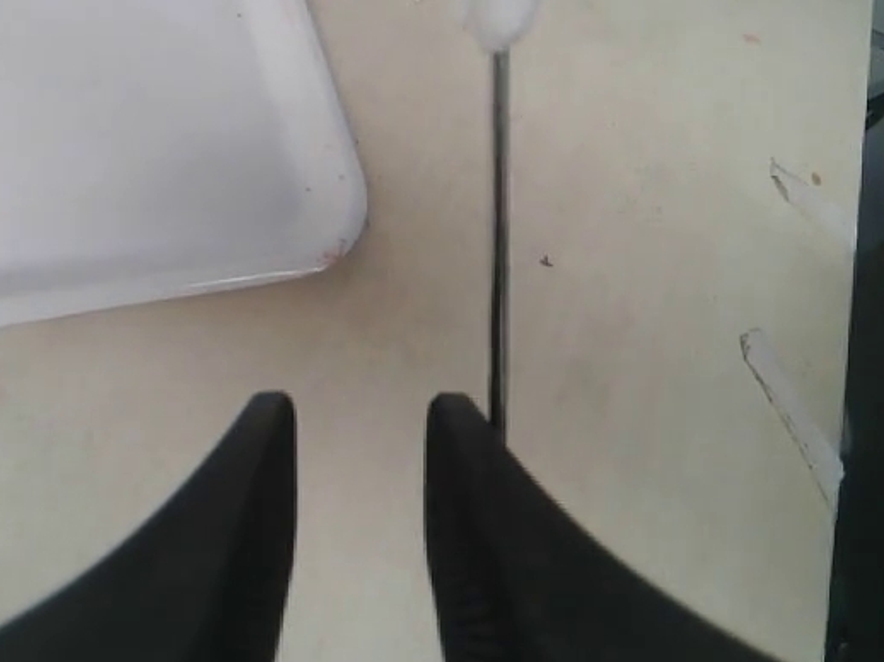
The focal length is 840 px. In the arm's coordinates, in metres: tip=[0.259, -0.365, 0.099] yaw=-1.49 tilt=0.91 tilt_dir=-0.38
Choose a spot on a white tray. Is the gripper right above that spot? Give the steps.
White tray: pixel (75, 108)
Spot straight below the gripper: (142, 518)
Offset right in the picture ≈ -0.030 m
Offset up in the picture ≈ 0.107 m
Picture right, in the arm's axes = (cos(yaw), sin(yaw)) = (cos(-1.49), sin(-1.49)) = (0.081, -0.997)
Picture up, in the arm's axes = (-sin(yaw), cos(yaw)) = (0.997, 0.081)
Move = offset right × picture right + offset up × picture up = -0.030 × (0.081, -0.997) + 0.107 × (0.997, 0.081) = (0.104, 0.039) m
Target = tip + move = (0.259, -0.365) + (0.104, 0.039) = (0.363, -0.326) m
Distance to move = √(0.104² + 0.039²) = 0.111 m
Lined up (within 0.02 m)? 0.111 ≥ 0.02, so no
